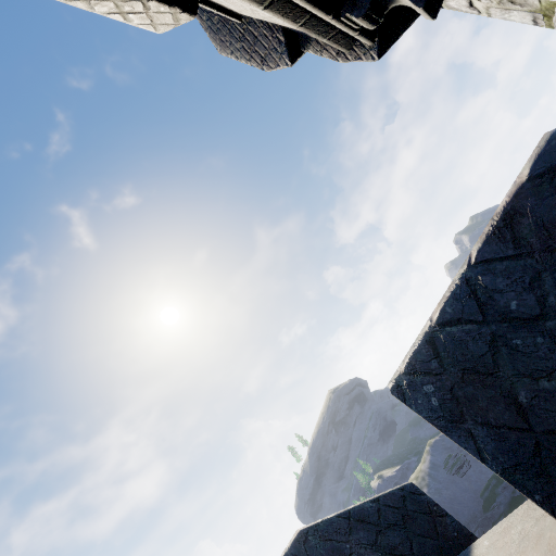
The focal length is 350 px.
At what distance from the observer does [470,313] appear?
1436mm

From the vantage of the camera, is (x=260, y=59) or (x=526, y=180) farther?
(x=260, y=59)

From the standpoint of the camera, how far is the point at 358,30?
3.91 metres

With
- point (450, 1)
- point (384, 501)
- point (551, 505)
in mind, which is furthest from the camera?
point (450, 1)

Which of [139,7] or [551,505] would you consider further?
[139,7]

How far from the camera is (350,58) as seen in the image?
15.3 feet

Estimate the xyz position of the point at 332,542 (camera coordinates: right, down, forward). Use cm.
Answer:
(44, 209, 259)

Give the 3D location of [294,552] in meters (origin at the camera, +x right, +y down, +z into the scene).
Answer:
(0.14, 2.23, 2.67)

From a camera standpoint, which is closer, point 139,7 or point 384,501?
point 384,501

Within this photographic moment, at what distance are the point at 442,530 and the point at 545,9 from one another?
4.34 meters

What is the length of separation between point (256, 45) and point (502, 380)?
5.65 meters

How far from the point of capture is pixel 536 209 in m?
1.22

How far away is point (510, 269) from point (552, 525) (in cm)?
140

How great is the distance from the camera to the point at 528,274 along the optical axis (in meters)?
1.27

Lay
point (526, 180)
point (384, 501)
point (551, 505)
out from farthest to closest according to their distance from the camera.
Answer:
point (384, 501) > point (551, 505) > point (526, 180)

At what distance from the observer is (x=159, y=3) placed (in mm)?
3626

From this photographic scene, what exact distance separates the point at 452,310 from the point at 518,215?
0.45 metres

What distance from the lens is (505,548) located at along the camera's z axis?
1867mm

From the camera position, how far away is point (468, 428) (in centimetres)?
154

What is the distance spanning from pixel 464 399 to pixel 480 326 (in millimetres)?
366

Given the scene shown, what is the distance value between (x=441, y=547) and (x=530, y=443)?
212cm

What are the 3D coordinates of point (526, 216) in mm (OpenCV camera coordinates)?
(907, -218, 1247)

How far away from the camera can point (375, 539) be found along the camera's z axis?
2.68m
